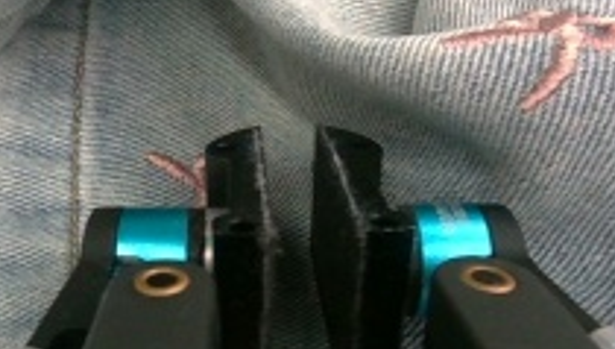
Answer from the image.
estimated 3D distance, the point at (x=358, y=315) to the point at (x=142, y=45) = 105 millimeters.
the point at (x=516, y=92) depth (from camera) = 117 millimeters.
the point at (x=142, y=45) camera depth = 165 millimeters.
spatial distance the point at (x=267, y=7) to the point at (x=578, y=329) = 93 millimeters.
depth reading for the point at (x=578, y=329) = 69 millimeters.
further back: the point at (x=112, y=101) or the point at (x=358, y=315) = The point at (x=112, y=101).
the point at (x=516, y=92) to the point at (x=168, y=98) straight line = 77 millimeters.
the point at (x=267, y=7) z-depth = 137 millimeters.
